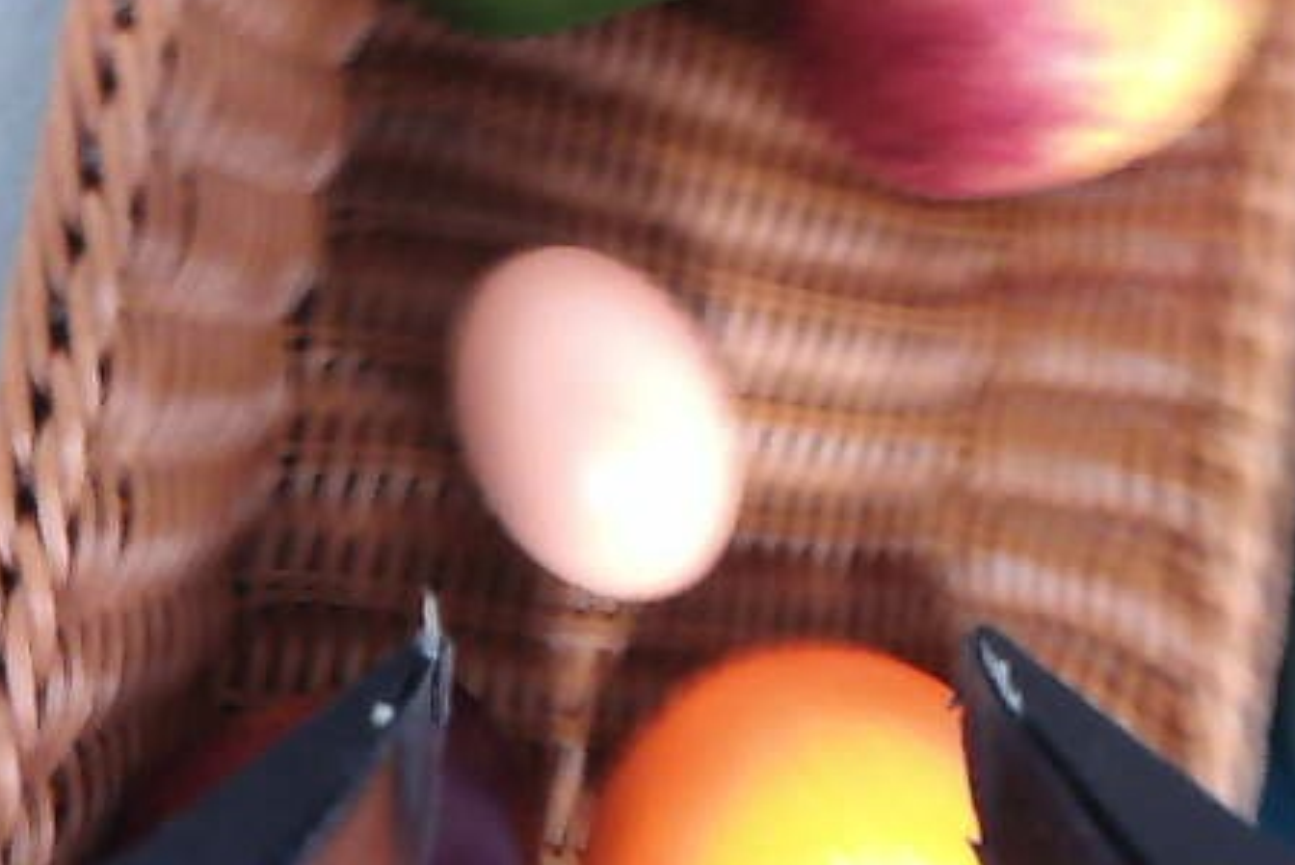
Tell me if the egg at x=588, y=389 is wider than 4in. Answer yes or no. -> no
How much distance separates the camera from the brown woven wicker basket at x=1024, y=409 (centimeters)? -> 25.7cm
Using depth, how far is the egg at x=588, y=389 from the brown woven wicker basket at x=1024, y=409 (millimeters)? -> 96mm
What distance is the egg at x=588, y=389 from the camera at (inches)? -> 8.1in
